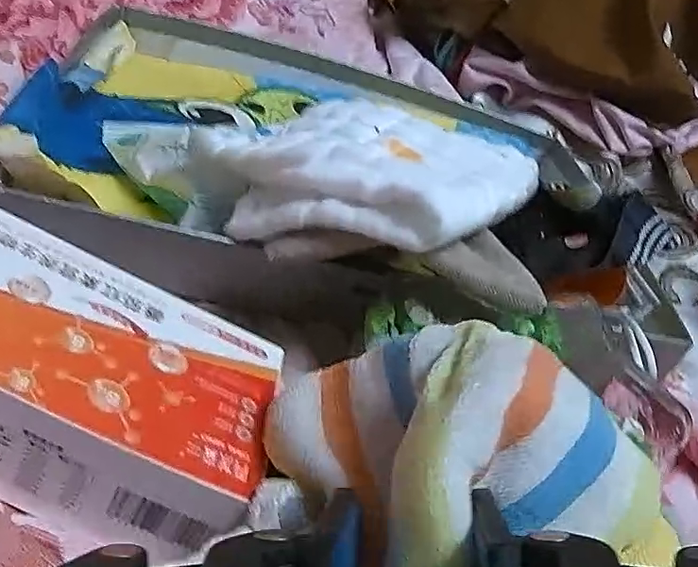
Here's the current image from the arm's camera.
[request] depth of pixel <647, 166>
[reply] Estimated at 56.2 cm.
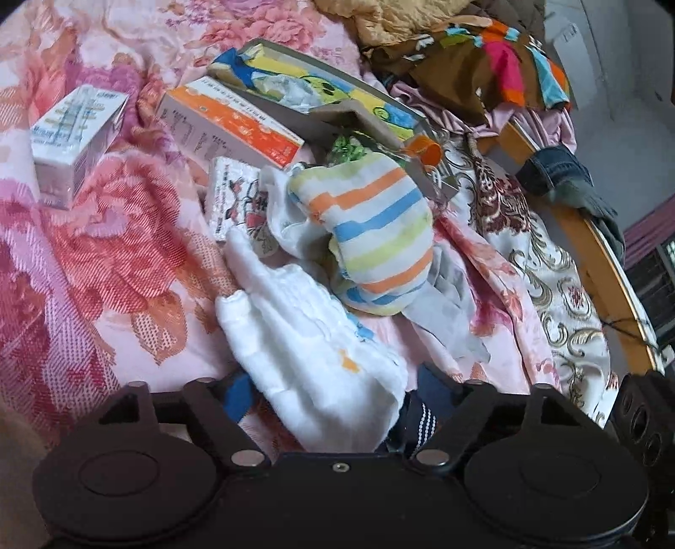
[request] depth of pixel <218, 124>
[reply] Estimated at 20.2 cm.
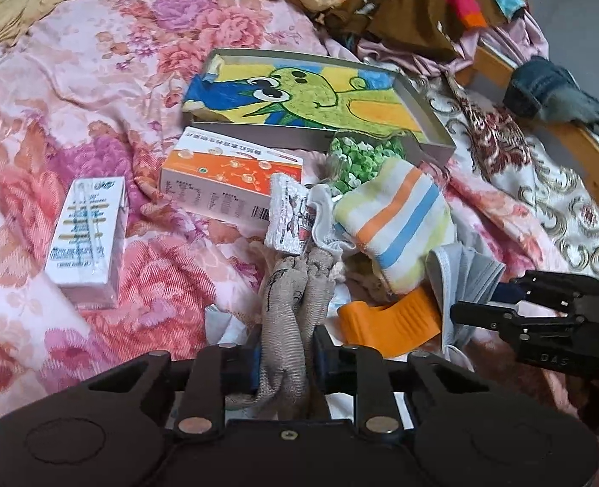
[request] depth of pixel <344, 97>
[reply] Estimated at 47.3 cm.
